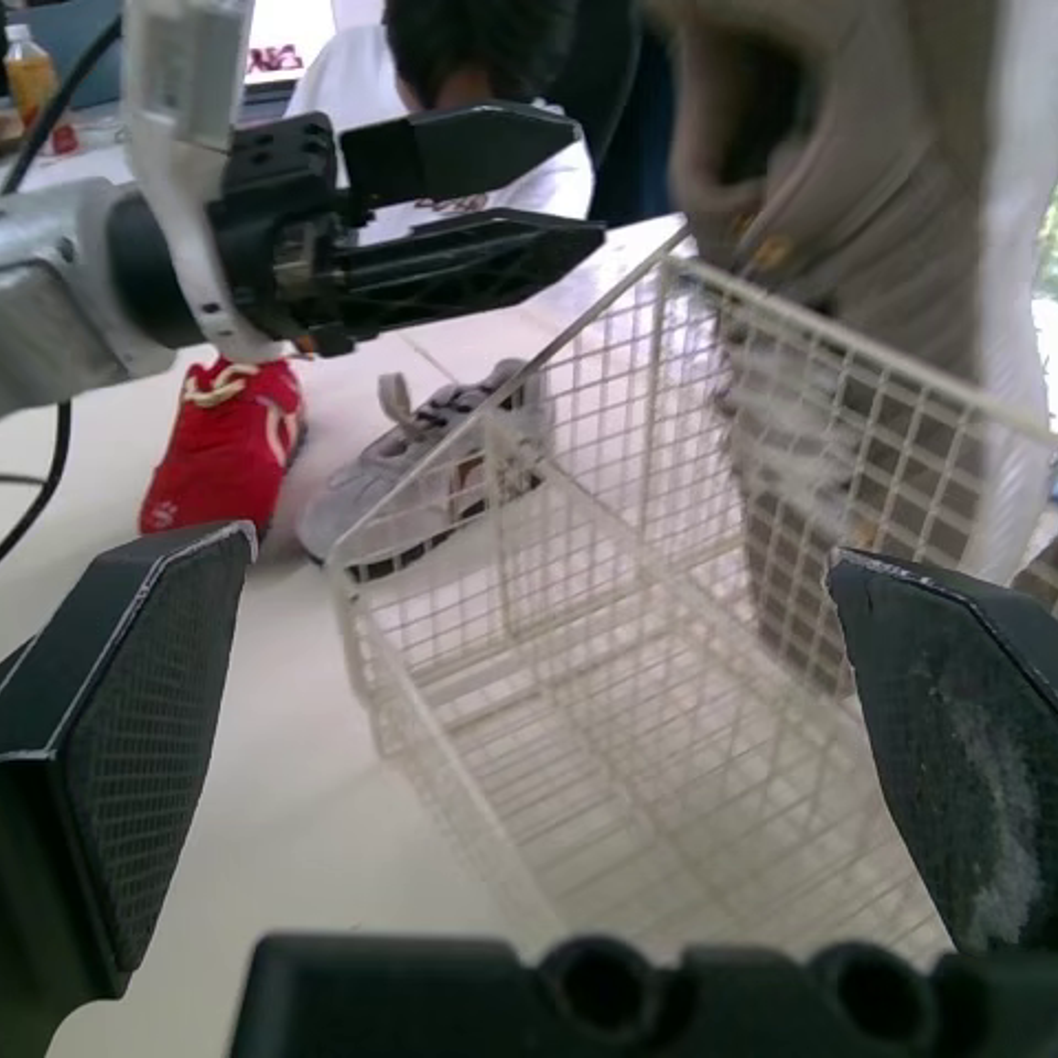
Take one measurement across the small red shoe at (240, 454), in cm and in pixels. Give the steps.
True size ≈ 6.5 cm
Edge pixels: (172, 432), (285, 470)
Size in the image = √((285 − 172)² + (470 − 432)²) = 119 px
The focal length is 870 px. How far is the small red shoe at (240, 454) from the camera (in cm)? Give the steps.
Depth = focal length × true size / size in the image = 870 × 6.5 / 119 = 47.5 cm
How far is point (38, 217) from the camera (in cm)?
24.6
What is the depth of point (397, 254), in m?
0.238
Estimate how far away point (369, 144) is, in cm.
26.8
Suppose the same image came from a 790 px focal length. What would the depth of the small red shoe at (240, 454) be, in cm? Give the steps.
Depth = focal length × true size / size in the image = 790 × 6.5 / 119 = 43.2 cm
